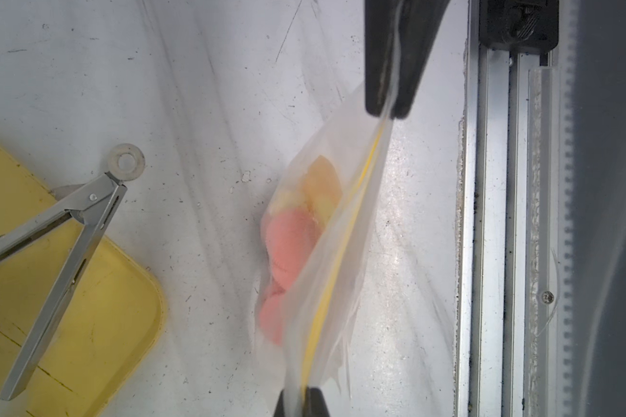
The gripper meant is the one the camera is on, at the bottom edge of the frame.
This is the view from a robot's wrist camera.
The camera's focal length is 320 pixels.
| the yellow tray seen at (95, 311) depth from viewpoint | 24 centimeters |
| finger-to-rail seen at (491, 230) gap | 25 centimeters |
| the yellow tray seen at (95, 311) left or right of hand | left |
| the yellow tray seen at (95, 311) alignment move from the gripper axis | left: 15 centimeters, down: 8 centimeters |
